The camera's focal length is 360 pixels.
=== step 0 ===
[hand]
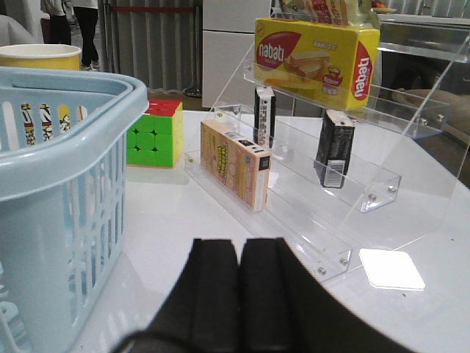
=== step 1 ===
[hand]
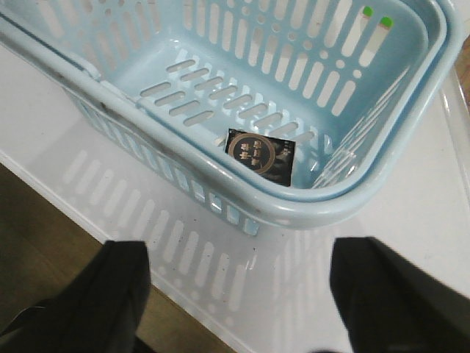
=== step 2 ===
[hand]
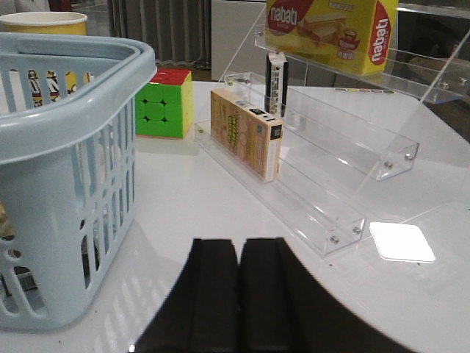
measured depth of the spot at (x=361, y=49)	410 mm.
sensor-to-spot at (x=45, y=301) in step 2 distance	260 mm.
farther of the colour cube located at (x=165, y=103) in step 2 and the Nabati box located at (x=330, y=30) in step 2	The colour cube.
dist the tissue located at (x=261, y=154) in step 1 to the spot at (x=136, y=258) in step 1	281 mm.
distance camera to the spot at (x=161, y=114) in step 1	205 mm.
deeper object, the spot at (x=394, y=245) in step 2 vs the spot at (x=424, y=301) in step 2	The spot at (x=394, y=245) in step 2.
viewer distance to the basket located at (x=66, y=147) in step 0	197 mm.
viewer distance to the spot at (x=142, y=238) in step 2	383 mm.
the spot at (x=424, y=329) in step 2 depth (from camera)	297 mm.
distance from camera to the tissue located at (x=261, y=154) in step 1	371 mm.
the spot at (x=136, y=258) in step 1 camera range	98 mm.
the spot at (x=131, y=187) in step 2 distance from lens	371 mm.
